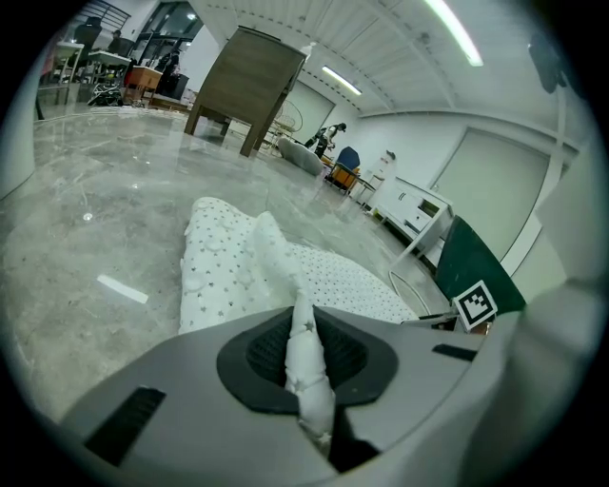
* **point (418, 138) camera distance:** 2.13 m.
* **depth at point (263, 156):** 1.19 m.
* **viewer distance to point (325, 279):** 0.26 m.
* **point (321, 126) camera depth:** 4.51 m.
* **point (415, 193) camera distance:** 1.60 m.
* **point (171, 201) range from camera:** 0.20 m.
